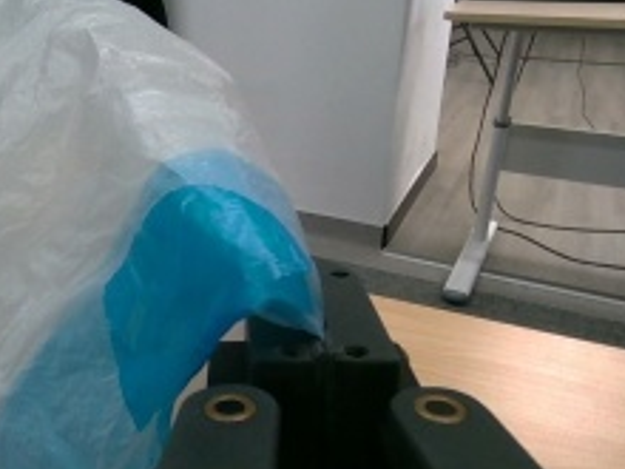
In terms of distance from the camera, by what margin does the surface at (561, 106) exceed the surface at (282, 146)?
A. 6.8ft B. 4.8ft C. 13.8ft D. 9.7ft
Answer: B
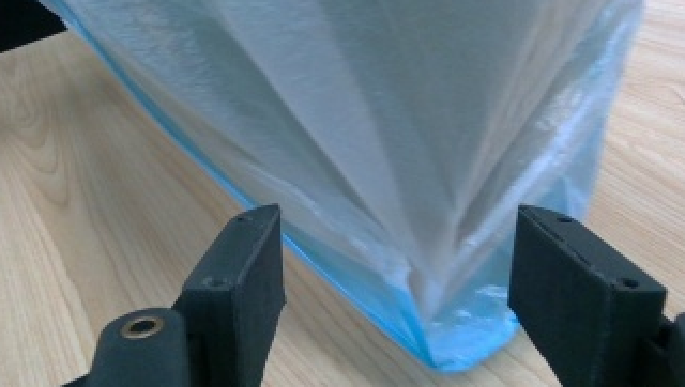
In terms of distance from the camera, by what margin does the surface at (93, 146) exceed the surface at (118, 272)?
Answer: 0.3ft
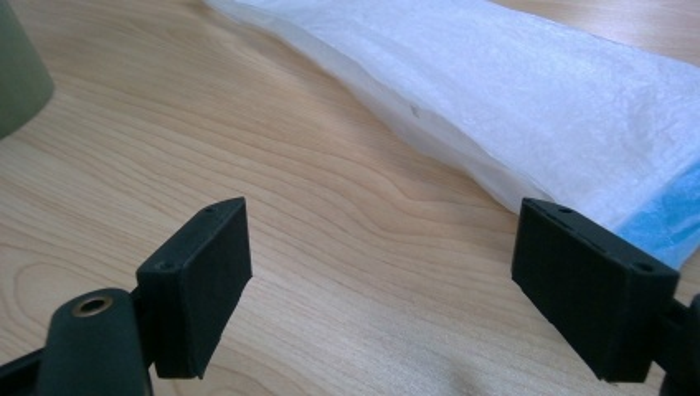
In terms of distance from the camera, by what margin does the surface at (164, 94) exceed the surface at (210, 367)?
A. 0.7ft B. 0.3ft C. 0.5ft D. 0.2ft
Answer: C
